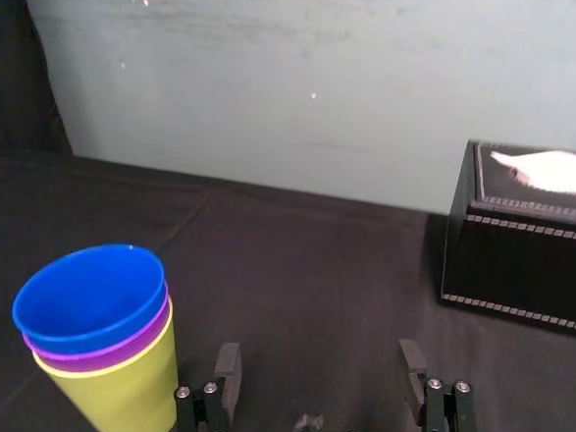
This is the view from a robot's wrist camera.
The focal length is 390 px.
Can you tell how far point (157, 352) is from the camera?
I'd estimate 0.180 m.
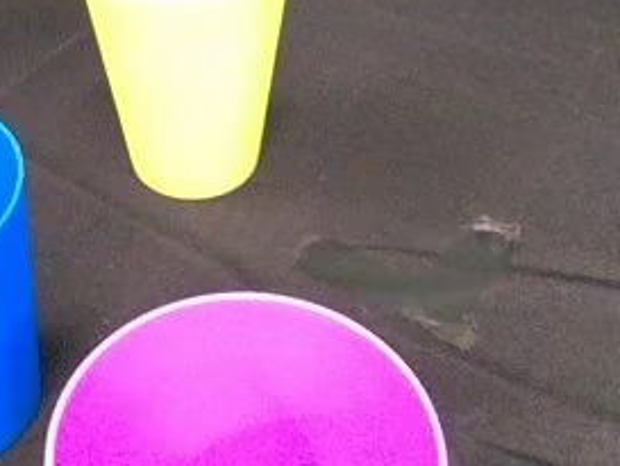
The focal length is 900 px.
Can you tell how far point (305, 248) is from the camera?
I'd estimate 0.287 m.
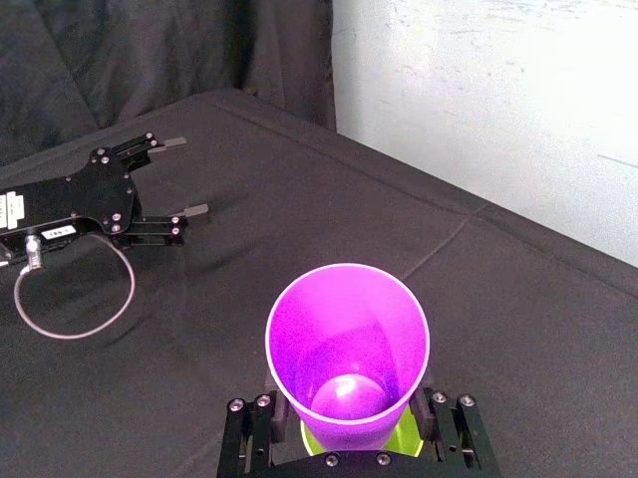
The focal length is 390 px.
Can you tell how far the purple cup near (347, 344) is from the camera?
I'd estimate 0.189 m.
